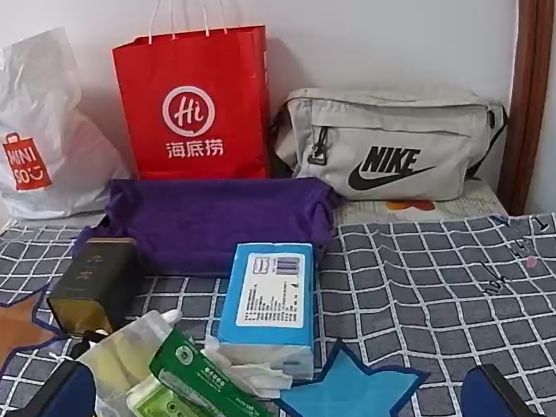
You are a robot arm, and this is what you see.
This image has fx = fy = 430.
Which vertical edge of the frame is the closest one to the grey Nike pouch, right or left?
Answer: right
If a lamp at the camera lit two equally pale objects, which would get more light, the grey Nike pouch or the blue-and-white tissue brick located at <268, 306>?
Answer: the blue-and-white tissue brick
Standing equally far from each, which of the grey Nike pouch or the blue-and-white tissue brick located at <268, 306> would call for the shorter focal length to fill the shot?
Answer: the grey Nike pouch
Going from the bottom of the image toward the top, which do you get to later: the blue-and-white tissue brick located at <268, 306> or the grey Nike pouch?
Answer: the grey Nike pouch
If you wanted to hide one of these under the other, which would go on top, the blue-and-white tissue brick located at <268, 306> or the grey Nike pouch?
Answer: the grey Nike pouch
If x were measured leftward from the right edge, which of the grey Nike pouch and the image centre would have the higher x, the centre or the object?
Answer: the centre
